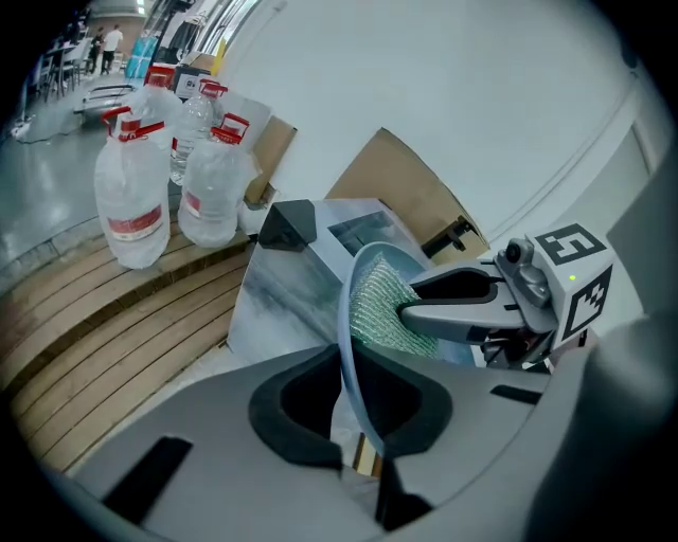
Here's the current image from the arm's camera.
Is distance camera to pixel (447, 143) smaller than 20cm?
No
Is distance camera to pixel (291, 178) smaller than 40cm?
No
Is distance camera to pixel (398, 355) smaller than 5.1cm?
No
Is distance camera to pixel (297, 160) smaller than 140cm?
Yes
